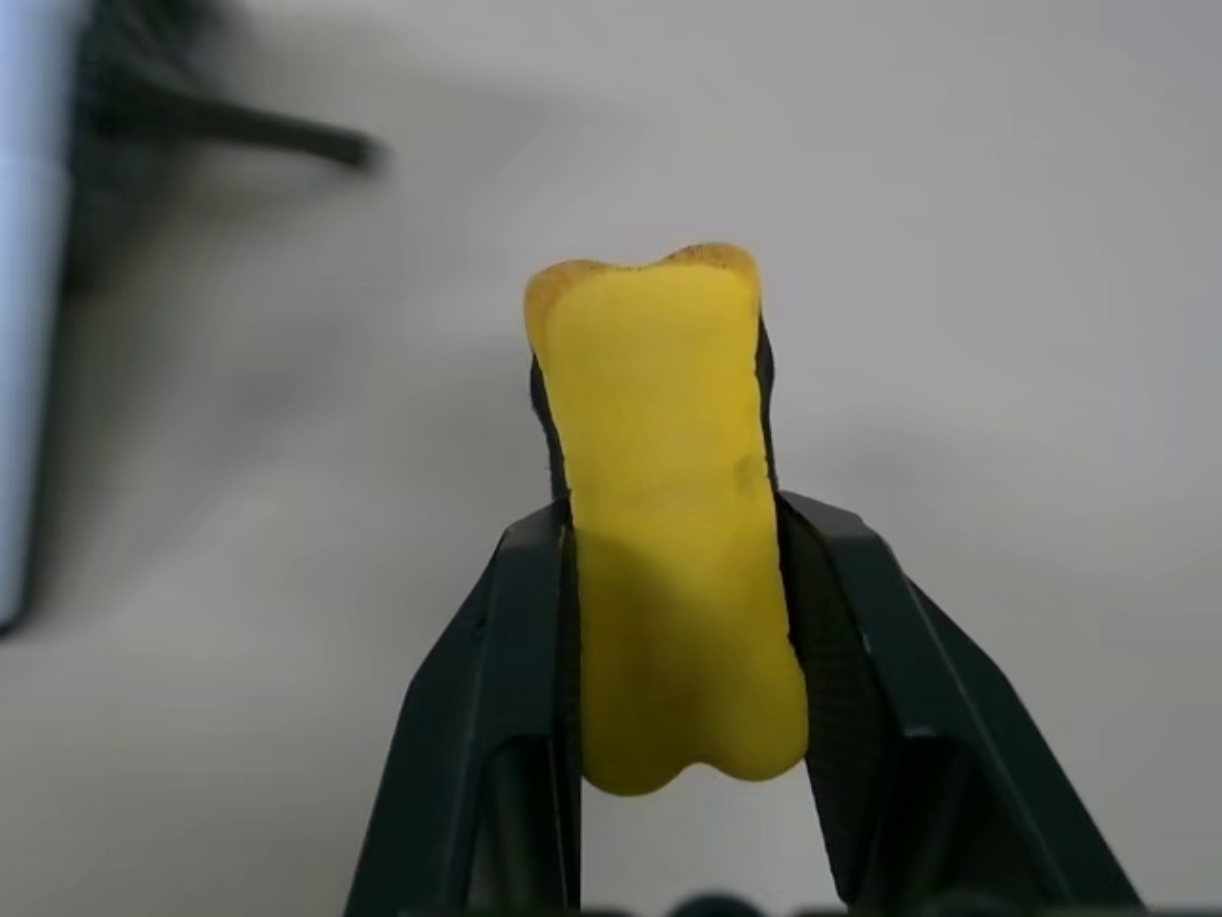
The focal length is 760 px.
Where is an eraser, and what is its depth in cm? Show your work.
Pixel: (661, 381)
Endpoints: (638, 265), (695, 762)
Apparent size = sqrt((695 - 638)**2 + (762 - 265)**2) = 500 px
Actual size ~ 5.9 cm
Depth = focal length * actual size / apparent size = 760 * 5.9 / 500 = 9.0 cm
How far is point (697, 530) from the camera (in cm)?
8.5
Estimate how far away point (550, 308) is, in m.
0.094
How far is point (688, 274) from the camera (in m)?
0.094
